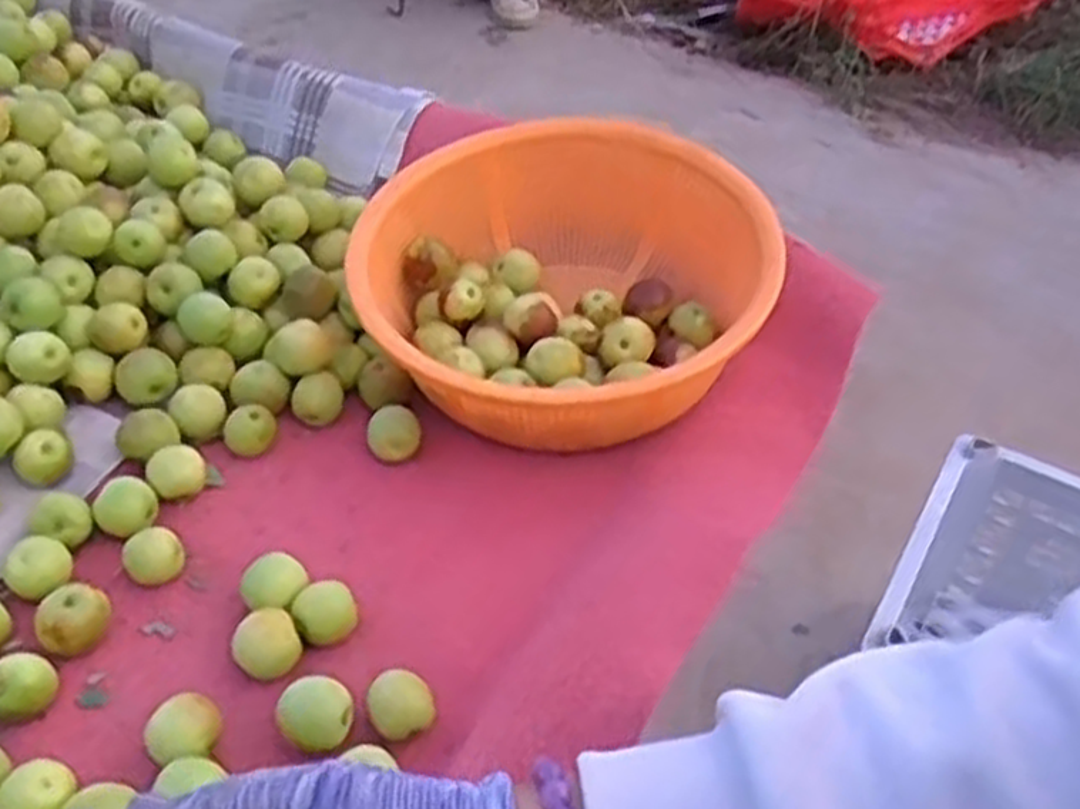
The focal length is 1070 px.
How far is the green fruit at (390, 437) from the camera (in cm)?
65.1
